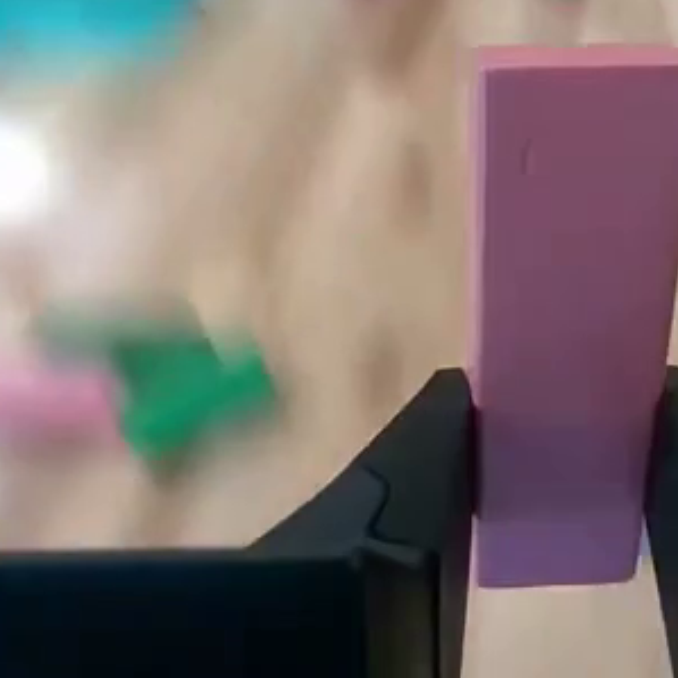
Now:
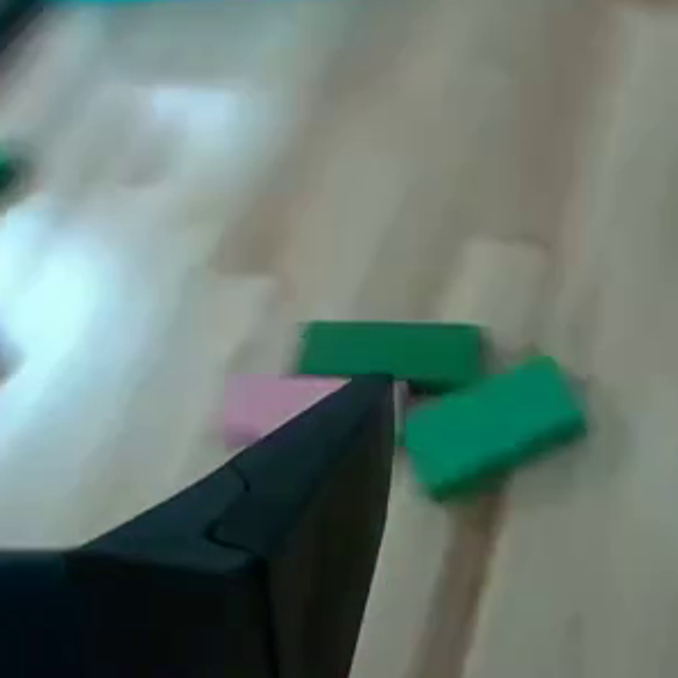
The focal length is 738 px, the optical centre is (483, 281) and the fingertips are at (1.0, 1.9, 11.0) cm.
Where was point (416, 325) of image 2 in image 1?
[142, 321]
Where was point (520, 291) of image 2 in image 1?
[234, 297]
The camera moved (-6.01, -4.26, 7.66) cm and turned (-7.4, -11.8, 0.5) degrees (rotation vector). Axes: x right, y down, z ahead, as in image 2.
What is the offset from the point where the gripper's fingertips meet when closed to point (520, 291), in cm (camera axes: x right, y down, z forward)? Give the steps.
In image 1: (234, 297)
Lens distortion: small
Corrected for the turn = (234, 297) rotated by (7.4, 11.8, -0.5) degrees = (393, 204)
Parallax in x = 393 - 520 = -127 px
Pixels from centre = 393 - 483 = -90 px
Depth = (focal length * move right - pixels from centre * move ahead) / parallax = (738 * (-6.01) - (-90) * 7.66) / (-127) = (-4435.38 - (-689.4)) / (-127) = -3745.98 / (-127) = 29.5 cm
Right of the camera = (x - centre x) * depth / focal length = (520 - 483) * 29.5 / 738 = 1.5 cm
Down from the camera = (y - centre y) * depth / focal length = (291 - 281) * 29.5 / 738 = 0.4 cm
From the fingertips = (right, down, depth) - fingertips = (1.5, 0.4, 29.5) - (1.0, 1.9, 11.0) = (0.5, -1.5, 18.5) cm
Between the fingers? no
